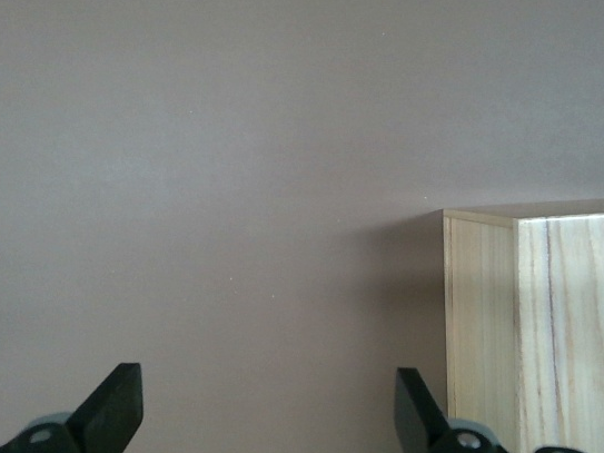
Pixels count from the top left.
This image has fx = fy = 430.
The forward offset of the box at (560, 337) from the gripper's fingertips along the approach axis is 9.7 in.
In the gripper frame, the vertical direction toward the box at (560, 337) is down.
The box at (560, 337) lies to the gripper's right.
